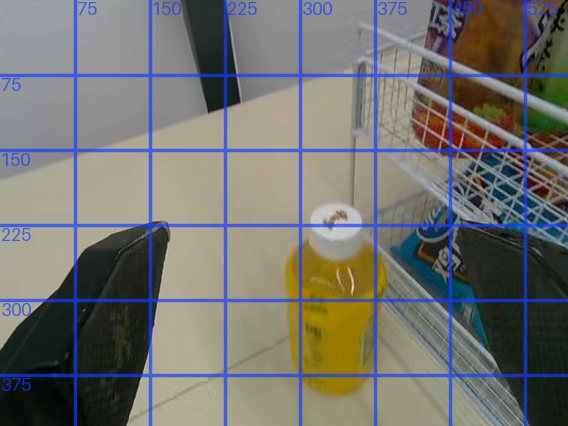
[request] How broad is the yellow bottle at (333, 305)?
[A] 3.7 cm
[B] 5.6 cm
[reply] B
